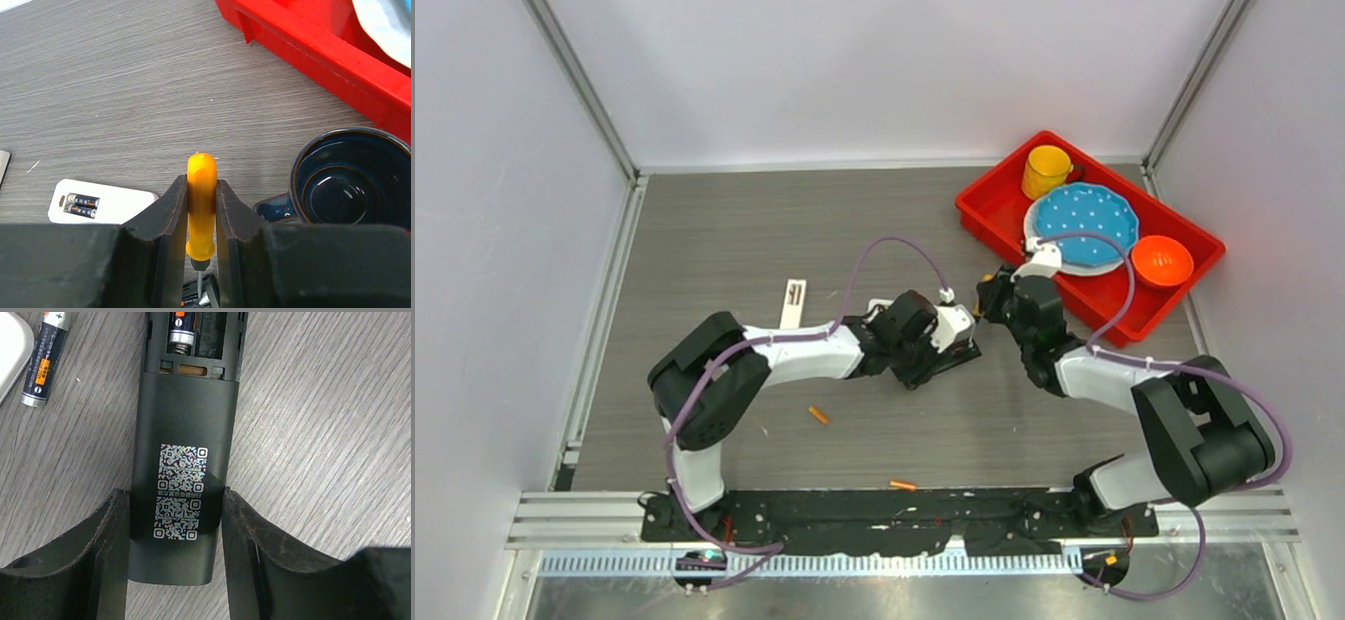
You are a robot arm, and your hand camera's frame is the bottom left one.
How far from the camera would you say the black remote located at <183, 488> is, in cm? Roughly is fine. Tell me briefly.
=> Maybe 14 cm.
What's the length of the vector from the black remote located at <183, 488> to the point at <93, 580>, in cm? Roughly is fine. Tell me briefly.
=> About 6 cm apart.
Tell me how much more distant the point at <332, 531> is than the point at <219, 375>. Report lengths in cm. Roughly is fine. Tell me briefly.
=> The gap is 3 cm.
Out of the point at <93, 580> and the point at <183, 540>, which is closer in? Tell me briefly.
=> The point at <93, 580> is closer to the camera.
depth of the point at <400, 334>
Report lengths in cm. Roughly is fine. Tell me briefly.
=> The point at <400, 334> sits about 14 cm away.
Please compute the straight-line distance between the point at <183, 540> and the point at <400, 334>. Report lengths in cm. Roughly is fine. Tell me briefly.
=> Close to 13 cm.
